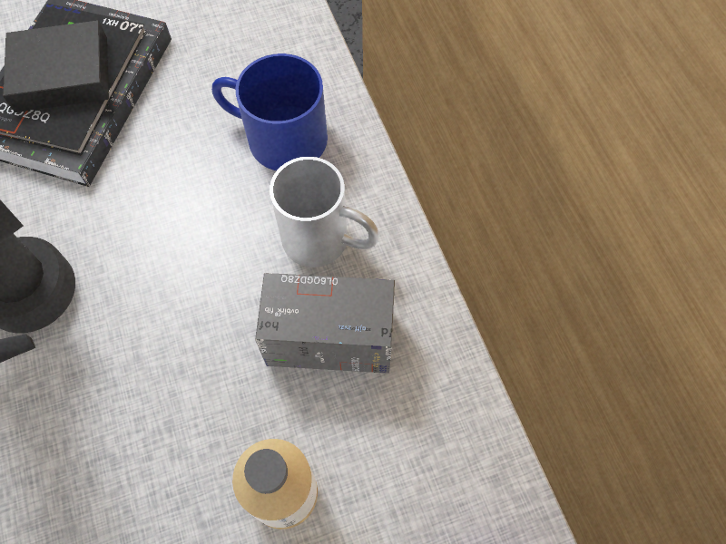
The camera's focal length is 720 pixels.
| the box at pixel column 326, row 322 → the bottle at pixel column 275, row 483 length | 15.0 cm |
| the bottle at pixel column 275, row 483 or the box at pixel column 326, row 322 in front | the bottle |
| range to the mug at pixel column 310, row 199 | 72.2 cm |
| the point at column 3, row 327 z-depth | 67.9 cm |
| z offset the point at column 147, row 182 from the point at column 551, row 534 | 14.9 cm |
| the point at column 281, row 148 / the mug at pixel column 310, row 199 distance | 5.9 cm |
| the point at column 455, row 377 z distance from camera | 67.1 cm |
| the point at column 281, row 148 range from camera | 72.6 cm |
